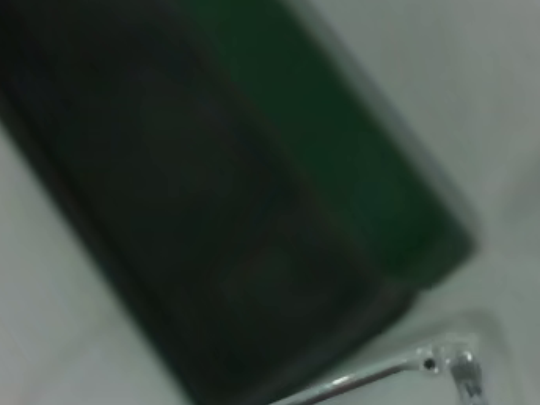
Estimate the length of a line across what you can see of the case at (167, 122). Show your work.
Actual span ≈ 8.6 cm
Edges: (54, 201), (316, 20)
Span in the image = √((316 − 54)² + (201 − 20)²) = 318 px
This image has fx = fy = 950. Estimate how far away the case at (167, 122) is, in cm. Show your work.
Distance = focal length × actual span / span in the image = 950 × 8.6 / 318 = 25.7 cm
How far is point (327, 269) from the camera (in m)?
0.242
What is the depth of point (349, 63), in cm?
25.7
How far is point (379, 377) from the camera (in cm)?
23.5
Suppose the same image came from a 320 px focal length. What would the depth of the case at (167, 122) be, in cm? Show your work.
Distance = focal length × actual span / span in the image = 320 × 8.6 / 318 = 8.7 cm
